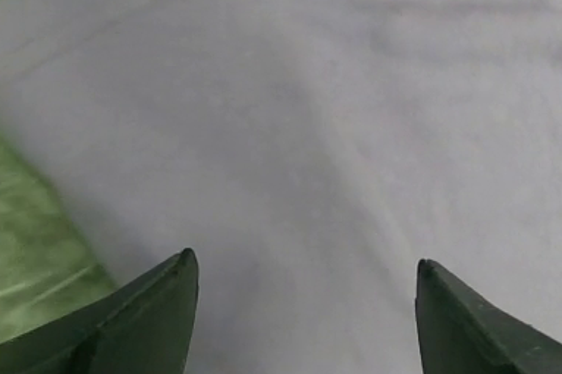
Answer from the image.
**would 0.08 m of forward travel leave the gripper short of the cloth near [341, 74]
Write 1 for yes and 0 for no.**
1

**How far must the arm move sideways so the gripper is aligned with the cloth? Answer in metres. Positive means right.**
+0.010

